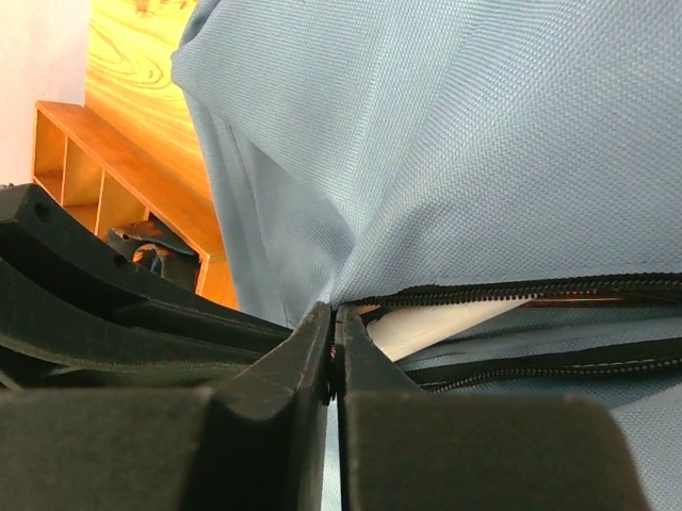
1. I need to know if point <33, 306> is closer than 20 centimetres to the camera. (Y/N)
Y.
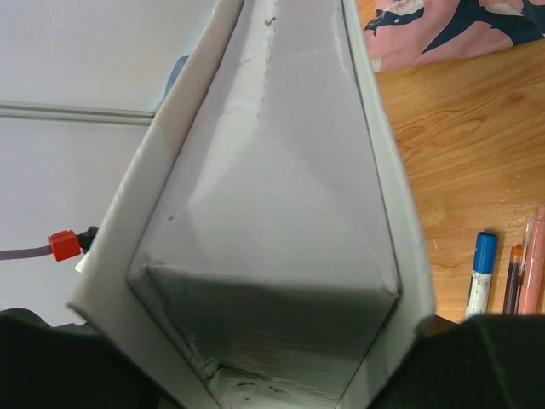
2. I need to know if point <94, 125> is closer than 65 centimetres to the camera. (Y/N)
N.
